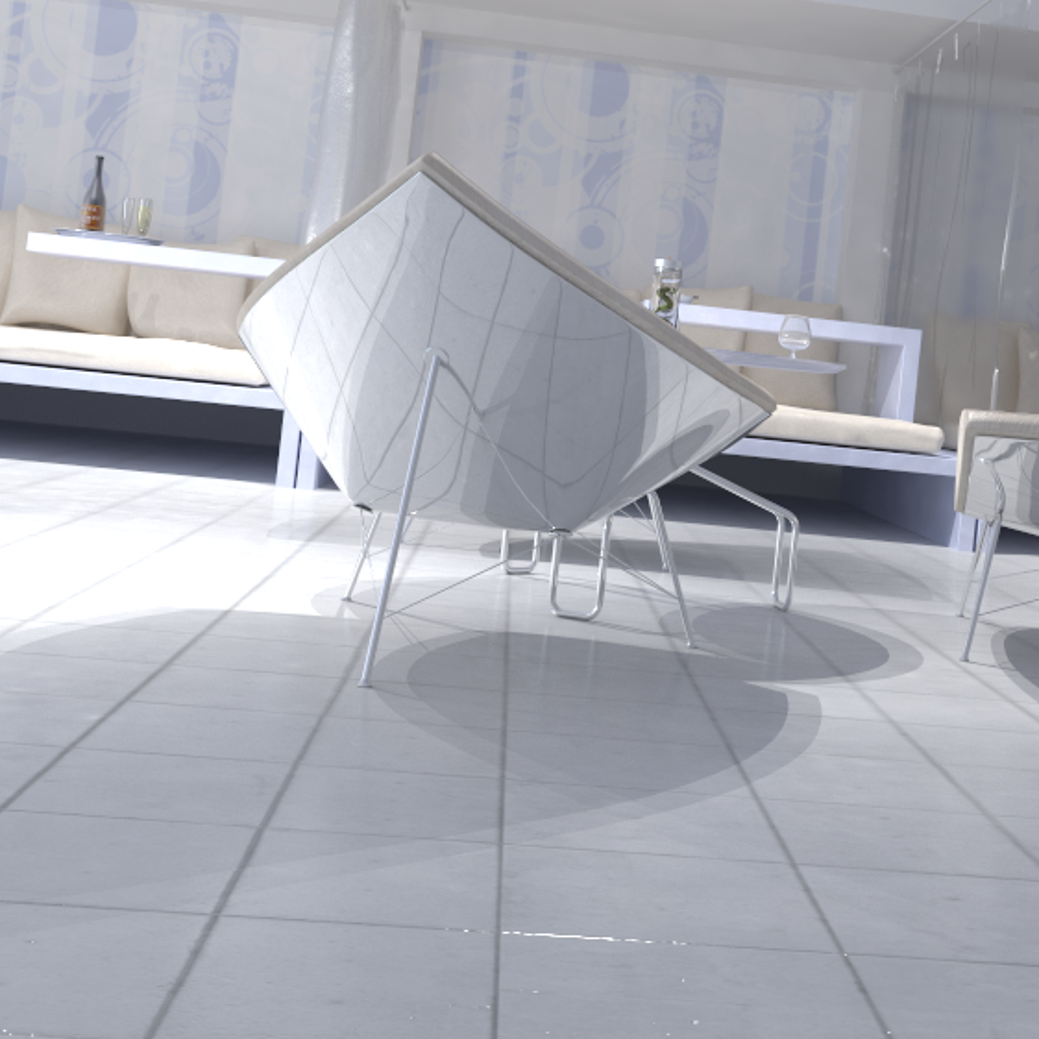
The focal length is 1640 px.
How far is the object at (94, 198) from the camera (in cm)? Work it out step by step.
Edge pixels: (97, 155), (91, 231)
Real span ≈ 28.5 cm
Apparent span = √((97 − 91)² + (231 − 155)²) = 76 px
Depth = focal length × real span ÷ apparent span = 1640 × 28.5 ÷ 76 = 615.0 cm
